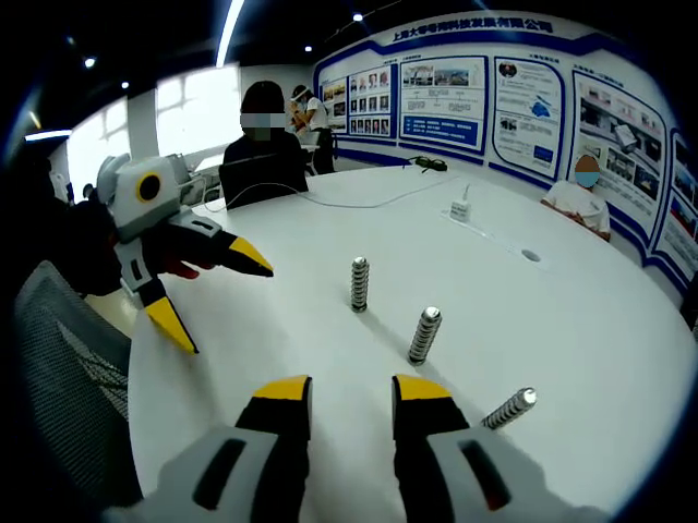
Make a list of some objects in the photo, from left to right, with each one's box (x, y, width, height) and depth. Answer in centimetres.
black laptop: [219, 153, 89, 56]; 50.5 cm
gray mesh chair: [294, 132, 26, 45]; 216.0 cm
silver metal spring: [351, 257, 19, 56]; 21.5 cm
silver metal spring: [408, 306, 34, 59]; 15.0 cm
white power adapter: [449, 184, 22, 39]; 40.9 cm
silver metal spring: [481, 388, 56, 42]; 8.8 cm

